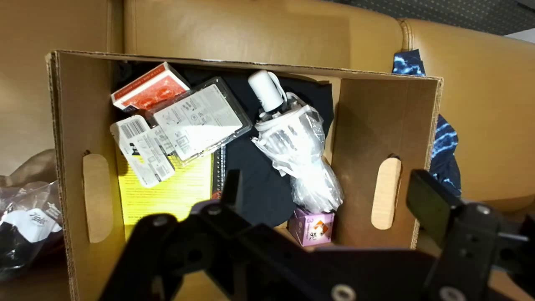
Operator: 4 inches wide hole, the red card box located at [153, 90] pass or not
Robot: yes
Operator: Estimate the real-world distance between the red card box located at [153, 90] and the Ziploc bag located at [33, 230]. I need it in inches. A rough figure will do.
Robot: 10
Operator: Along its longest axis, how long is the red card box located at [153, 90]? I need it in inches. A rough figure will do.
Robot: 4
